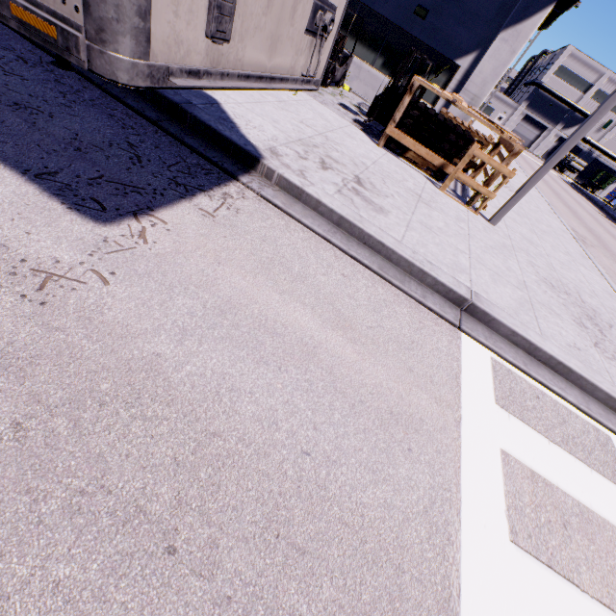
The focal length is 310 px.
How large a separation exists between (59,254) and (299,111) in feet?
21.1

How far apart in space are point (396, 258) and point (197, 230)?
8.79ft

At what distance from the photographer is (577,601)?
2309 millimetres

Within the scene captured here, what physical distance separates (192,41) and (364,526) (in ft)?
9.90

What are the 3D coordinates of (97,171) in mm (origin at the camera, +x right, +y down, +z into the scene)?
(-2164, -1402, 3170)

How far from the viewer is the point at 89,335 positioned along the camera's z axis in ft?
6.77

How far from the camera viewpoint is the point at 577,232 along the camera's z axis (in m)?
15.4

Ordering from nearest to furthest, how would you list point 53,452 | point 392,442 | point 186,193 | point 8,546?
point 8,546 < point 53,452 < point 392,442 < point 186,193

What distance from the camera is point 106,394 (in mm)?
1881

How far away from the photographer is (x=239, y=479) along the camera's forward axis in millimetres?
1883

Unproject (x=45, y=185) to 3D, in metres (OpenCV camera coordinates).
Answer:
(-2.35, -1.10, 2.76)

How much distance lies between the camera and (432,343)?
3.71 metres

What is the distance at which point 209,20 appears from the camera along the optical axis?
5.32 feet

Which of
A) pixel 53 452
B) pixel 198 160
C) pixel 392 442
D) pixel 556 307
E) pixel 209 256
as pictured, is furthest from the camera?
pixel 556 307

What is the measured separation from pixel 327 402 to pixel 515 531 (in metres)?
1.82

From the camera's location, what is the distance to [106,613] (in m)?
1.33

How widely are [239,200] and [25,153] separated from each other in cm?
207

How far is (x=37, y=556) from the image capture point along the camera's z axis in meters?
1.35

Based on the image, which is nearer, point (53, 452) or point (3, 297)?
point (53, 452)

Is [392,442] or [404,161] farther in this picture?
[404,161]

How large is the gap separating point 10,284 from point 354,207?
13.3 ft

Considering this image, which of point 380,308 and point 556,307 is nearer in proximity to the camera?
point 380,308

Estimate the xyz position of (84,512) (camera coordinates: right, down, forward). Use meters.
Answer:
(-1.09, 1.00, 1.51)
